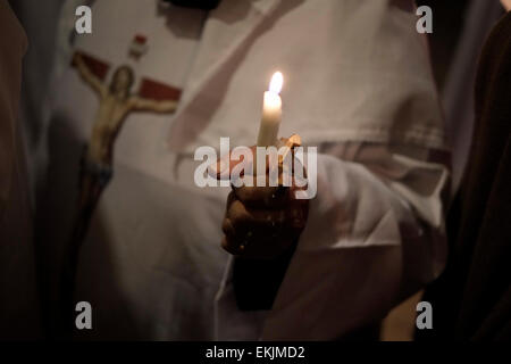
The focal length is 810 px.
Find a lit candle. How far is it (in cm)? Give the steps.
Pixel: (270, 113)
Endpoints: (266, 146), (277, 72)
Apparent size = sqrt((277 - 266)^2 + (146 - 72)^2) = 75 px
Physical size: about 6.5 cm
Depth = focal length * physical size / apparent size = 810 * 6.5 / 75 = 70.2 cm
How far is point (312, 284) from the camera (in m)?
0.982
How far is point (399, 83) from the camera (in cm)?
97.6
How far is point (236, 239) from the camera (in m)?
0.781
